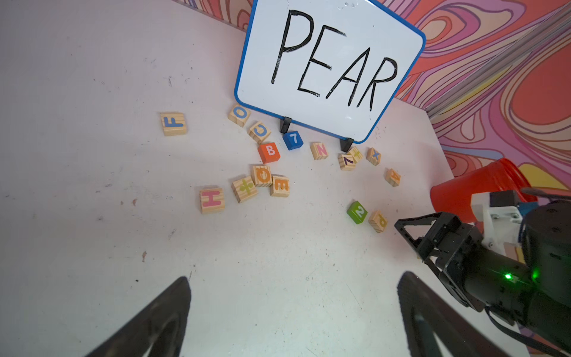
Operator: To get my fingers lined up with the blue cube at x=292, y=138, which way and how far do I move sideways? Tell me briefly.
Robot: Just about 13 millimetres right.
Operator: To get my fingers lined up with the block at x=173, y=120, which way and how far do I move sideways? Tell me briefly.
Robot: Just about 164 millimetres left.
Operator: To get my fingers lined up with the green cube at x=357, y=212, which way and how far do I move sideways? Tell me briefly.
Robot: Just about 136 millimetres right.
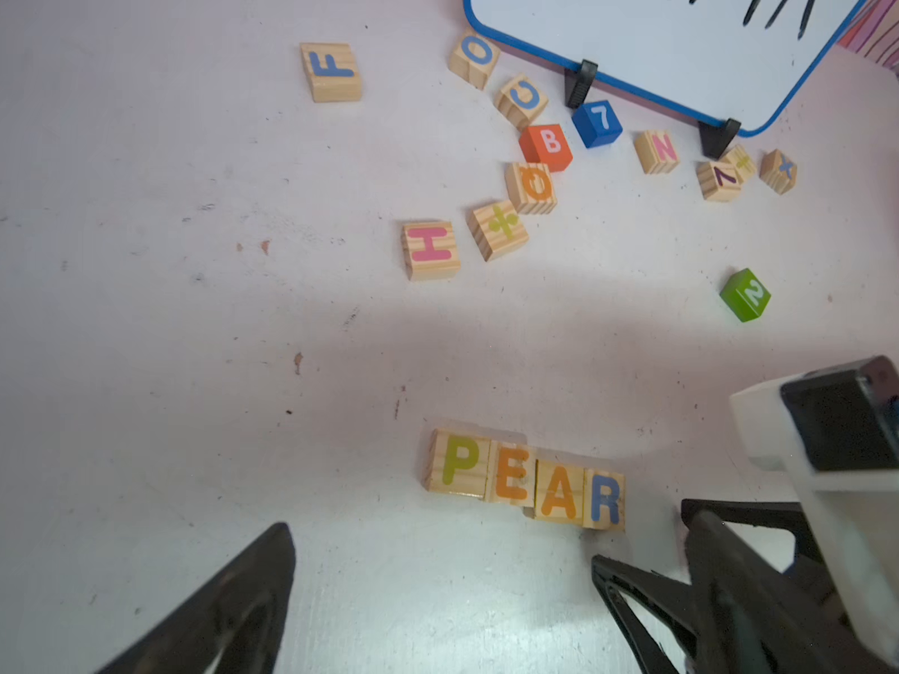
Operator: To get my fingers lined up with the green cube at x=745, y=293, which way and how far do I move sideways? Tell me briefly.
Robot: Just about 218 millimetres right.
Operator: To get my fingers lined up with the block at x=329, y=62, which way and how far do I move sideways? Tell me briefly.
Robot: Just about 89 millimetres left.
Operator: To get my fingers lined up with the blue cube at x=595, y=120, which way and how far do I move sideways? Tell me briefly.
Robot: Just about 95 millimetres right.
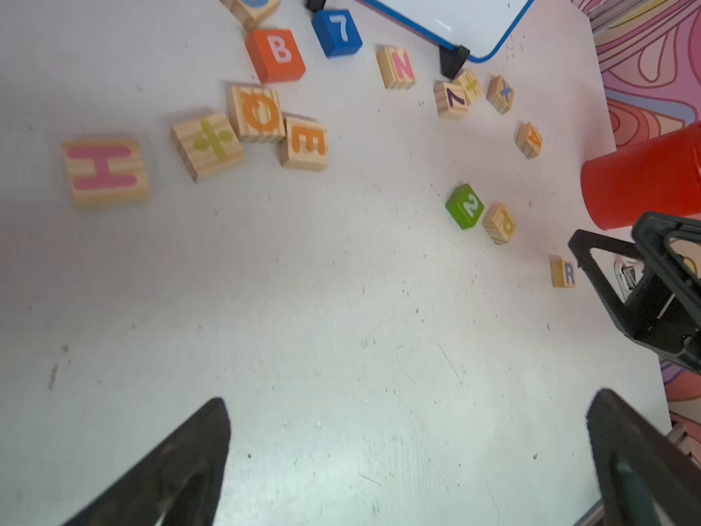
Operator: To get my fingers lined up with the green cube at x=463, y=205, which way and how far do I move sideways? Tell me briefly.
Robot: Just about 65 millimetres right.
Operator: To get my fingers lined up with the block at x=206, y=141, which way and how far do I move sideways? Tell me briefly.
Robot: Just about 107 millimetres left.
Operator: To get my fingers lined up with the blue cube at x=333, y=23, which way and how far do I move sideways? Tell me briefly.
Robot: Just about 47 millimetres left.
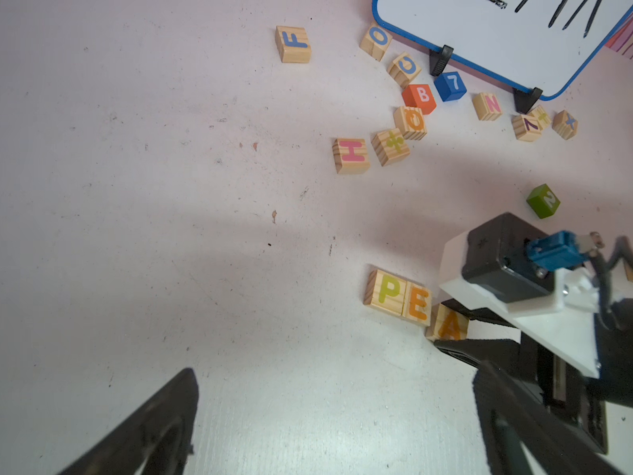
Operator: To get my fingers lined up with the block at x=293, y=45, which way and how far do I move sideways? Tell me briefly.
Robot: Just about 30 millimetres left.
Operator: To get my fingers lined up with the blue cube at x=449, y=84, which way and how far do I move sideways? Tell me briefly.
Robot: Just about 153 millimetres right.
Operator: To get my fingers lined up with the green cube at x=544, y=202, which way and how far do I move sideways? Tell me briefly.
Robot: Just about 269 millimetres right.
